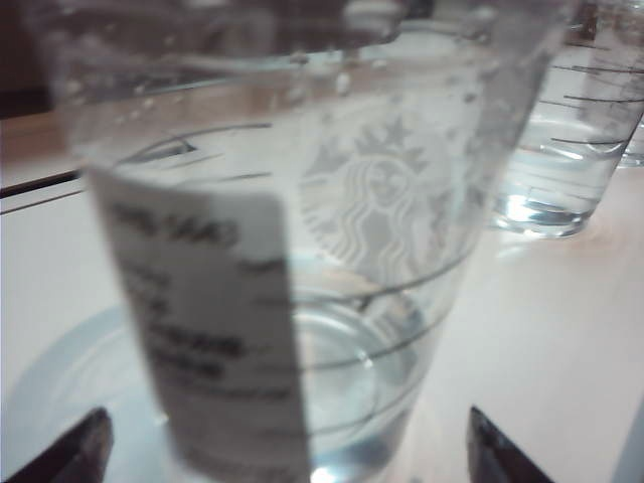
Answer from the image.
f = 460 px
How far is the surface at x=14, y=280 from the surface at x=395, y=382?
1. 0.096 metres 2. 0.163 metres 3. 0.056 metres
2
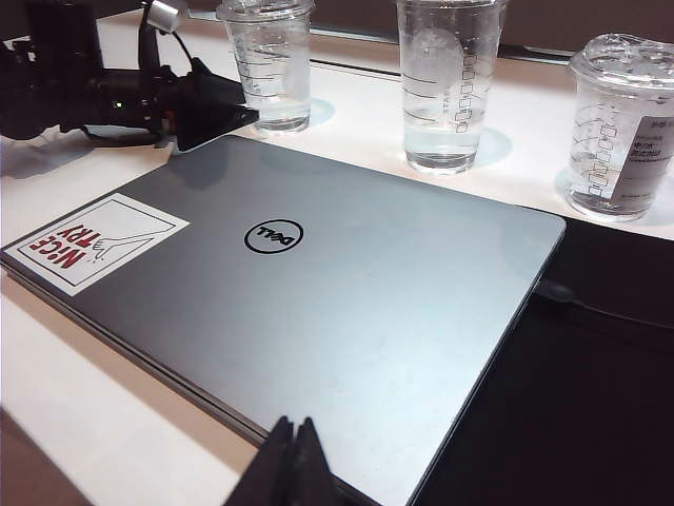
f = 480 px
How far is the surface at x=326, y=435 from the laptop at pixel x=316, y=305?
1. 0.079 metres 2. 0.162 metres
1
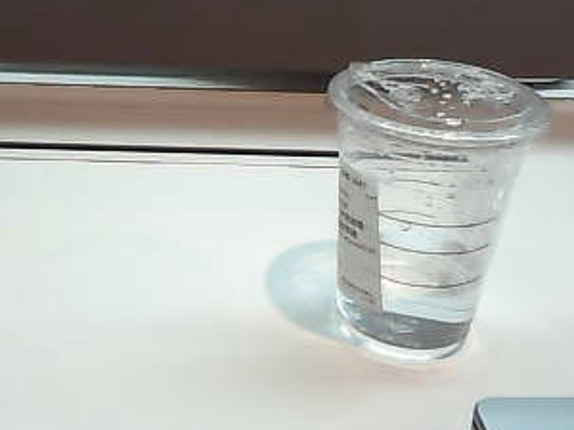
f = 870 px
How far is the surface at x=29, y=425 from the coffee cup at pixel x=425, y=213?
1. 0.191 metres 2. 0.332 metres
1
